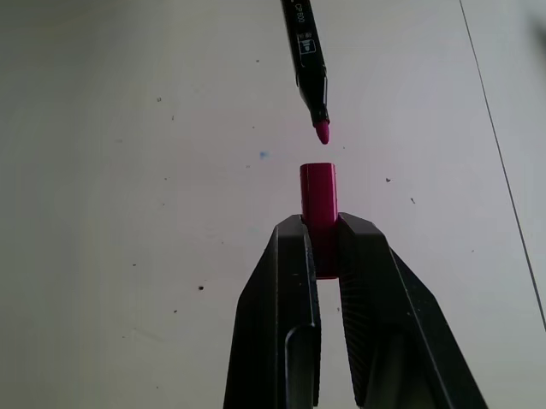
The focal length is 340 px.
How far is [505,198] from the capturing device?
251 millimetres

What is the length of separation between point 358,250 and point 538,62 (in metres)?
0.40

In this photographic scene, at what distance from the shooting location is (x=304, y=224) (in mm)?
93

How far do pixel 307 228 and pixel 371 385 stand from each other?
42 millimetres

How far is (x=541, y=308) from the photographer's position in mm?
234

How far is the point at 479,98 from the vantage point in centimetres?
27.4

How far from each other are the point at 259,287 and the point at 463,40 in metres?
0.32

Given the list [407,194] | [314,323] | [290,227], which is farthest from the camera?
[407,194]

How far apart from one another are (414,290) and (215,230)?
105 mm

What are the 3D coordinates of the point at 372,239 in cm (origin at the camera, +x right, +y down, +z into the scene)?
(2.3, 0.8, 7.8)

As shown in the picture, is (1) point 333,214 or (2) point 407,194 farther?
(2) point 407,194

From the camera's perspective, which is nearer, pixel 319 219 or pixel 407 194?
pixel 319 219

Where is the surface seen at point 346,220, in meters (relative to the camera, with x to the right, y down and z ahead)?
(0.020, 0.004, 0.092)

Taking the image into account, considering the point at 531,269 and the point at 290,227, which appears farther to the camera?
the point at 531,269

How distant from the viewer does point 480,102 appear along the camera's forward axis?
27.3cm

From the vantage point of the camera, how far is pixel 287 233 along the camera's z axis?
84 millimetres

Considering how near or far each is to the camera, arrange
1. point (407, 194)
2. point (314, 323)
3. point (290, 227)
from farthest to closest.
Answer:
point (407, 194), point (290, 227), point (314, 323)

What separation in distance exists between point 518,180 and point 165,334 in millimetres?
280

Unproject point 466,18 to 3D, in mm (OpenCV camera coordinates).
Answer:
(174, -168, 302)

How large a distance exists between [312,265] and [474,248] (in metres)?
0.19

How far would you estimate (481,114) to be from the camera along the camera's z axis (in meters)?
0.27

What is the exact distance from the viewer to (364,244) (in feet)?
0.25

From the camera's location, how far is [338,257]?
0.09 metres
